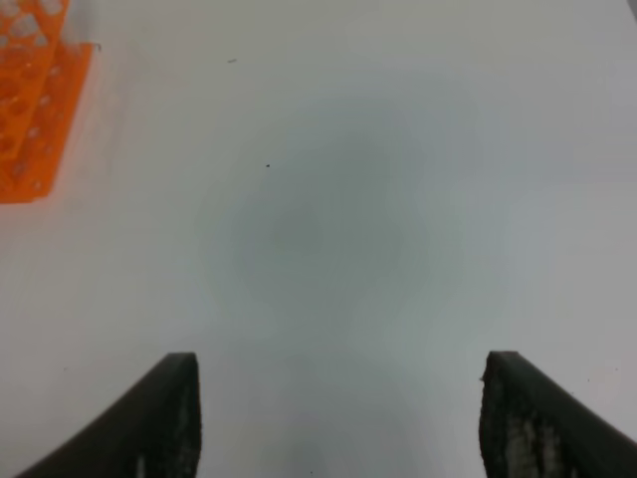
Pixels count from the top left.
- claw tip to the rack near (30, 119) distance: 38 cm.
